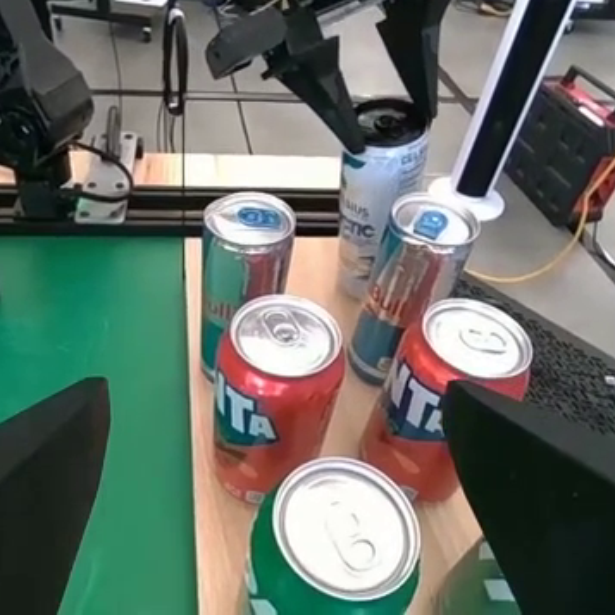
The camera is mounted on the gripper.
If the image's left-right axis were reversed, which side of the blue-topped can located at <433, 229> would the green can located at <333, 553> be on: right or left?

Right.

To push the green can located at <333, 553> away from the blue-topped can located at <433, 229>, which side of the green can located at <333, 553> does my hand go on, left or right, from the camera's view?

Right.

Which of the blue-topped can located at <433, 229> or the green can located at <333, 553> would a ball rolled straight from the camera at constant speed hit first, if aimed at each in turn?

The green can.

